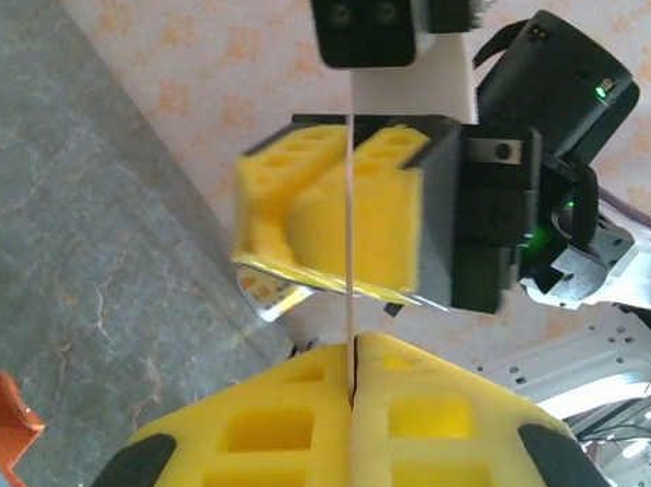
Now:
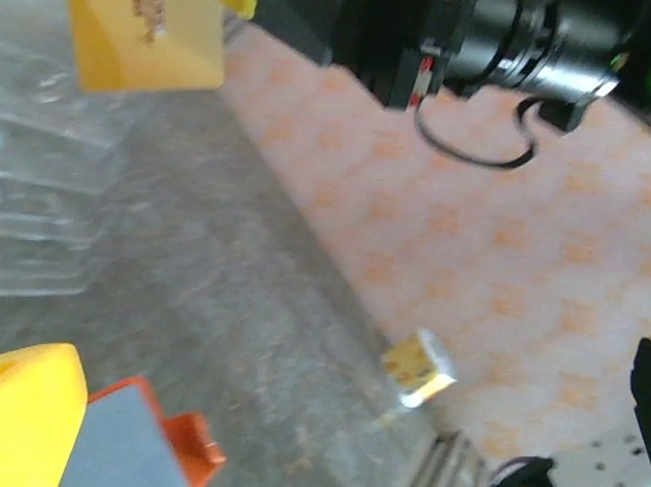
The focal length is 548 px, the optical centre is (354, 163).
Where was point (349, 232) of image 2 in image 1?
[200, 140]
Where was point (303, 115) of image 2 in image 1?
[144, 5]
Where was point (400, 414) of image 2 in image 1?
[258, 329]
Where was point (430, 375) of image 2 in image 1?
[289, 289]
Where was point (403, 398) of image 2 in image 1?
[261, 313]
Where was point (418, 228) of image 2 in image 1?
hidden
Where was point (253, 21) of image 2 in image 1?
moved
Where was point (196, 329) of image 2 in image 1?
[9, 260]
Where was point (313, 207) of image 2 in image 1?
[157, 112]
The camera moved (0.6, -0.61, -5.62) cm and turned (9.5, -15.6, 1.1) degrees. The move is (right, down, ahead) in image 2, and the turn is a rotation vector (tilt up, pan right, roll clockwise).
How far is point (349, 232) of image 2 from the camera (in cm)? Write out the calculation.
Same point in image 1: (200, 140)
Lens distortion: small
Without the rotation = (200, 140) rotated by (-9.5, 15.6, -1.1) degrees = (353, 232)
Parallax in x = 353 - 349 = 4 px, too small to triangulate
Depth ≈ 84.1 cm
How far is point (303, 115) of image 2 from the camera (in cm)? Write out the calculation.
Same point in image 1: (144, 5)
Lens distortion: small
Without the rotation = (144, 5) rotated by (-9.5, 15.6, -1.1) degrees = (305, 109)
Parallax in y = 109 - 115 = -6 px, too small to triangulate
Depth ≈ 89.2 cm
